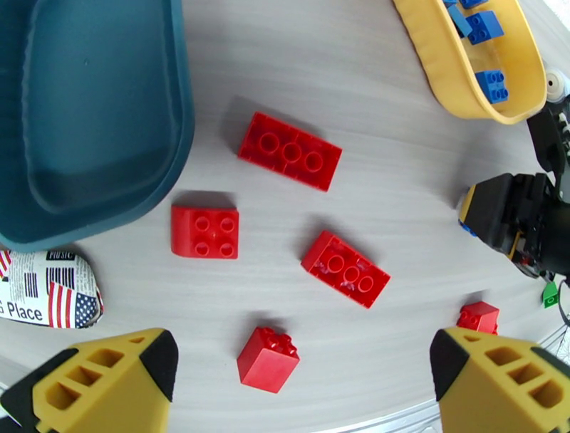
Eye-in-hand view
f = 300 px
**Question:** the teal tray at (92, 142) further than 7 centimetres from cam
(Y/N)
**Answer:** Y

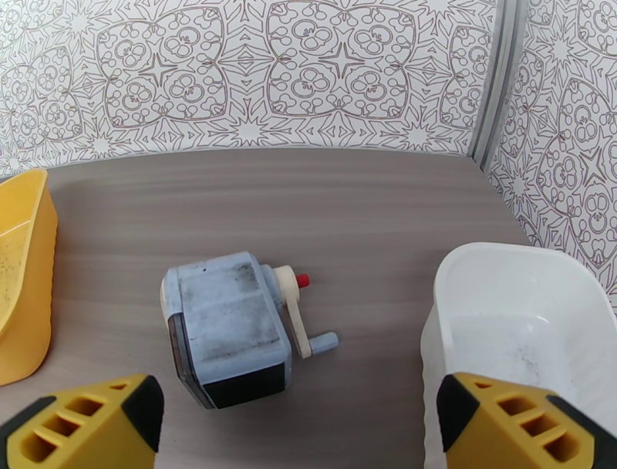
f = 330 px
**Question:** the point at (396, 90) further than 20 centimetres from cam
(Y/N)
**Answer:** Y

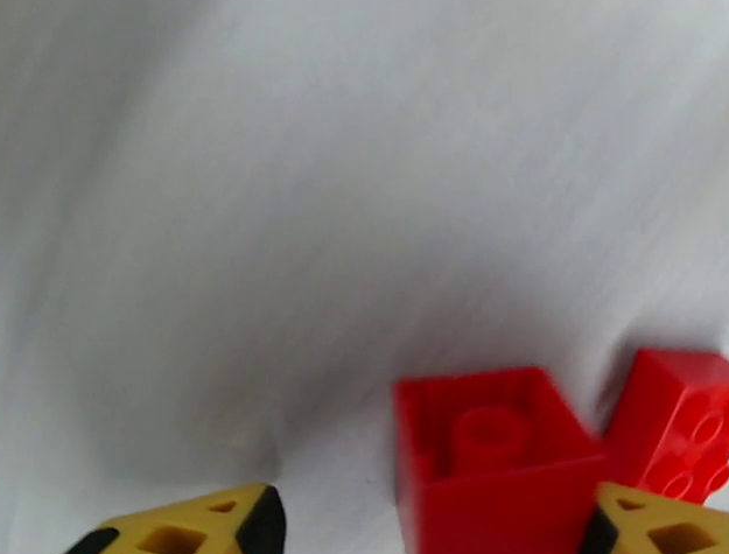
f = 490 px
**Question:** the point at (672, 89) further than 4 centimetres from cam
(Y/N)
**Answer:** Y

